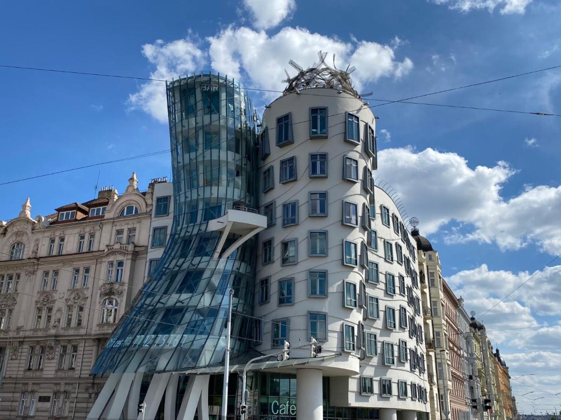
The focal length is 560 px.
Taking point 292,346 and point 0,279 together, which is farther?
point 0,279

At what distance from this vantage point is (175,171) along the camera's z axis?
50594 millimetres

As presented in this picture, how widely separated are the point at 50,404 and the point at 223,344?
864 inches

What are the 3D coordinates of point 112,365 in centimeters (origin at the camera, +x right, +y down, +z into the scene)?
(-1169, 1081, 3878)

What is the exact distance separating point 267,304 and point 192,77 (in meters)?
21.7

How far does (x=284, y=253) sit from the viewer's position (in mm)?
43938

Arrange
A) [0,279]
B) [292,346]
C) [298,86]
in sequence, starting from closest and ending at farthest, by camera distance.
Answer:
[292,346], [298,86], [0,279]

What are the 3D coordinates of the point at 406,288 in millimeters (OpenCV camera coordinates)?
(13207, 8178, 58219)

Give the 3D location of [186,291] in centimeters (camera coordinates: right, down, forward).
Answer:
(-711, 616, 4206)

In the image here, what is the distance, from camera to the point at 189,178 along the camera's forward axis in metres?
49.2

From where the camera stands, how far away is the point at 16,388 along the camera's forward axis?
5312cm

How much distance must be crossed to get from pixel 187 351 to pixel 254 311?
318 inches

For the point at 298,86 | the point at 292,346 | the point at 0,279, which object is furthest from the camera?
the point at 0,279

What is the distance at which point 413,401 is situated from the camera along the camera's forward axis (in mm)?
52969

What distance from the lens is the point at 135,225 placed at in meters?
54.7

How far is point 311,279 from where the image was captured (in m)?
42.0

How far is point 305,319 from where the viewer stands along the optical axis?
40.9 m

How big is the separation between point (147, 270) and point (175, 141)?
12005 millimetres

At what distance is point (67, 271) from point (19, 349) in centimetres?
874

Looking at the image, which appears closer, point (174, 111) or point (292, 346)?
point (292, 346)

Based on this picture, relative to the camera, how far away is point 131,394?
40.2m

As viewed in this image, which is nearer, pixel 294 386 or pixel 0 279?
pixel 294 386

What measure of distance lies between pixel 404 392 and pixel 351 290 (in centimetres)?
1513
